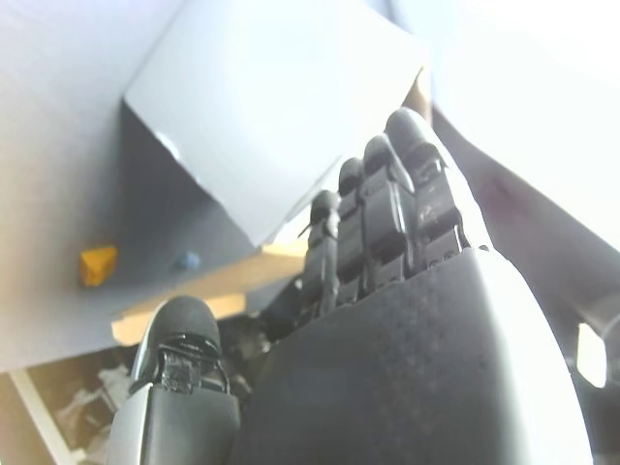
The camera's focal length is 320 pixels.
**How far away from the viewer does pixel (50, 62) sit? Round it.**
Close to 0.19m.

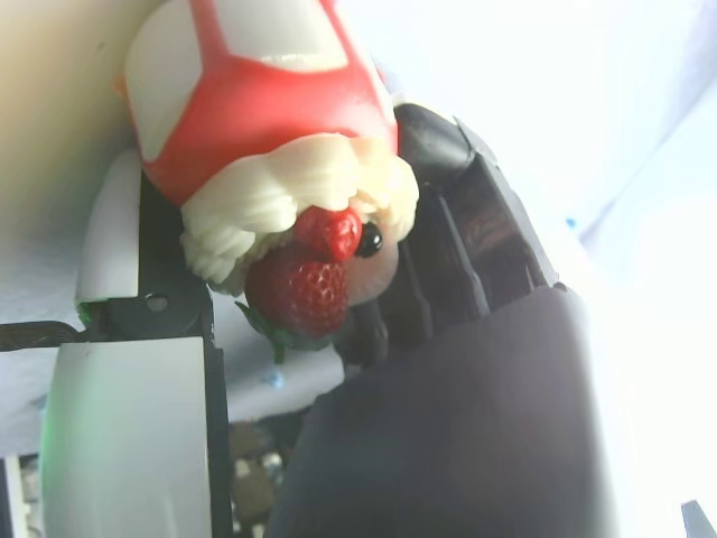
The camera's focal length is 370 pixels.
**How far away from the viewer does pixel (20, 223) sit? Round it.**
Close to 0.11m.

